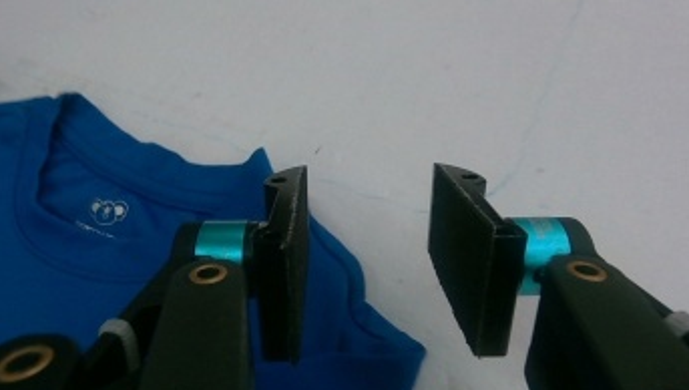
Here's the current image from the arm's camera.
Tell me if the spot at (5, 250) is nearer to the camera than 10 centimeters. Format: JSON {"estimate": false}
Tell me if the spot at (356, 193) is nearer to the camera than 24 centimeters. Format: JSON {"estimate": true}
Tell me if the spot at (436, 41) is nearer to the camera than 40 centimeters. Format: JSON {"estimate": true}
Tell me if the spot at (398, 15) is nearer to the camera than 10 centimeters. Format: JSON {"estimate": false}
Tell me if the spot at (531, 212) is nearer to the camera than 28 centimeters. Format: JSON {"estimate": true}
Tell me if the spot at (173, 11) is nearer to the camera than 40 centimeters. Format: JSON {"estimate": true}
